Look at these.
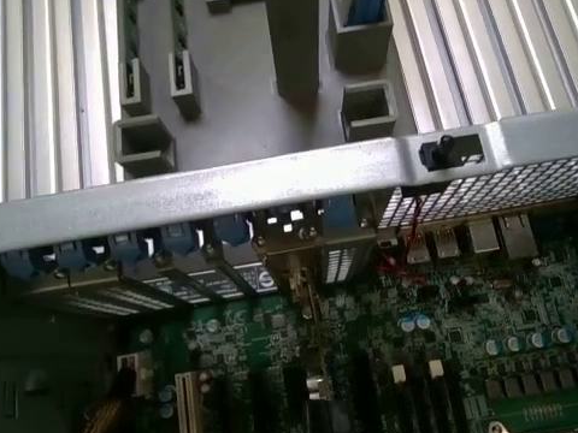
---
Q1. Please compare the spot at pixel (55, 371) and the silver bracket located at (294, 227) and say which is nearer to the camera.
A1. The silver bracket located at (294, 227)

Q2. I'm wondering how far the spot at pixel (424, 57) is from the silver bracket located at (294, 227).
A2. Approx. 237 mm

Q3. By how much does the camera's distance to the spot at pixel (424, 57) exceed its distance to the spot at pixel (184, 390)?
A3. Approx. 95 mm

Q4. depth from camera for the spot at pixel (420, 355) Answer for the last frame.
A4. Approx. 273 mm

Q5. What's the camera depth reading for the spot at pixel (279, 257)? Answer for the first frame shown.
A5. Approx. 193 mm

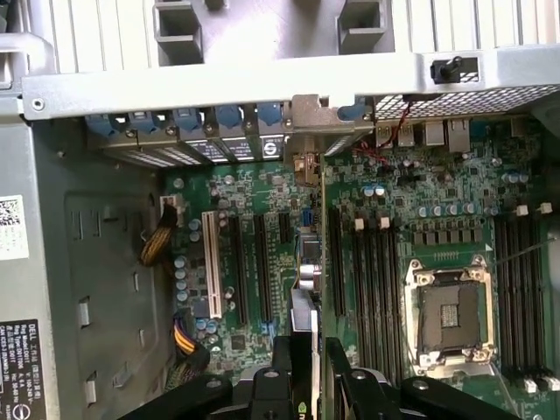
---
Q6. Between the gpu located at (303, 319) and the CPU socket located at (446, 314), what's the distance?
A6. Approx. 219 mm

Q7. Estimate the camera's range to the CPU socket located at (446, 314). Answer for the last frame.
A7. Approx. 294 mm

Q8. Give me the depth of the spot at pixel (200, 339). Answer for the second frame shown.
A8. Approx. 278 mm

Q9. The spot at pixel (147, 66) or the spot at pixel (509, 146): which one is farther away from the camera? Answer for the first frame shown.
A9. The spot at pixel (147, 66)

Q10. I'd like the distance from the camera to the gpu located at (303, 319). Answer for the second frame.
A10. Approx. 128 mm

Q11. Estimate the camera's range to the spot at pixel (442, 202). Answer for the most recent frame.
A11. Approx. 292 mm

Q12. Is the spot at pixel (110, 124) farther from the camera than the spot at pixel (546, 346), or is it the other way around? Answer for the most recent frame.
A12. The spot at pixel (546, 346)

